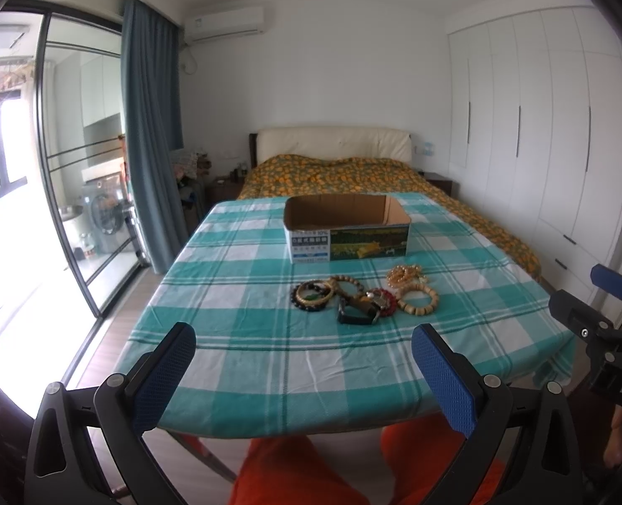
In camera coordinates, point x=197, y=339 has a depth of 376 millimetres.
The estimated depth of point x=295, y=343 from the camera is 376 millimetres.
As far as I can tell, point x=258, y=375 is 322 millimetres from the camera.
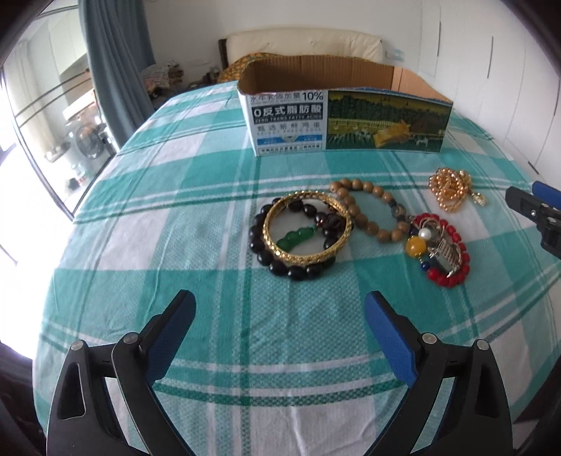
In camera coordinates, point x=342, y=395 has a depth of 99 millimetres.
The estimated depth of point x=264, y=176 from the camera is 228 millimetres.
As far as I can tell, point x=397, y=247 is 160 millimetres from the camera.
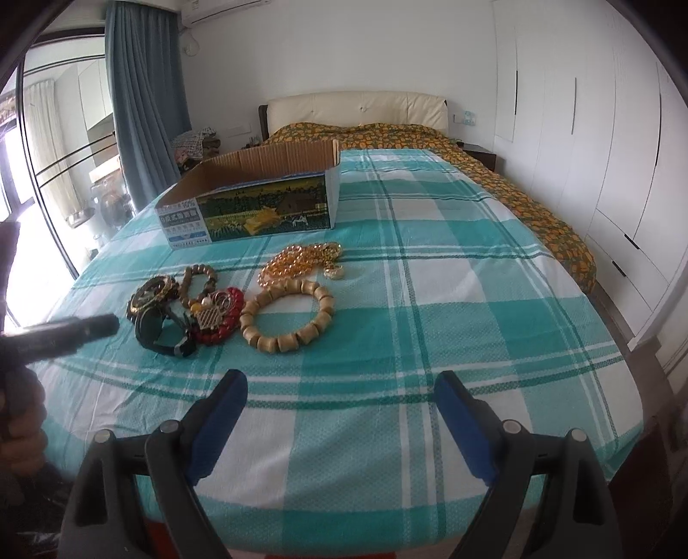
In camera coordinates, point x=318, y=232 has a depth of 357 millimetres.
The estimated depth of point x=521, y=389 from the camera is 165 millimetres.
As far as I can tell, point x=229, y=102 is 1903 millimetres from the camera.
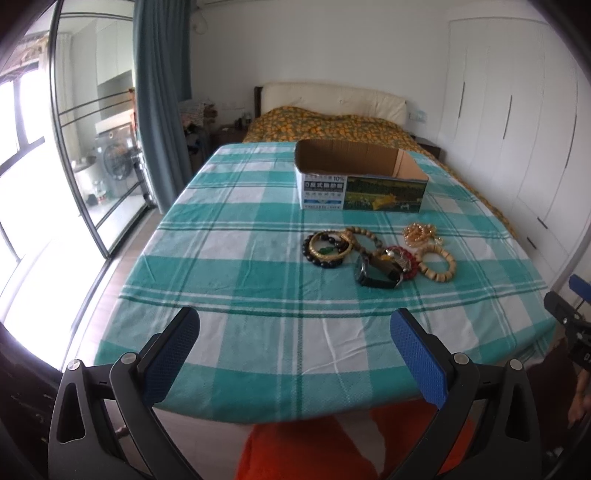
In camera coordinates, point x=149, y=107 has a depth of 1265 millimetres.
The estimated depth of point x=241, y=220 from the camera is 436 millimetres.
As far as I can tell, point x=400, y=120 is 2194 millimetres from the camera.
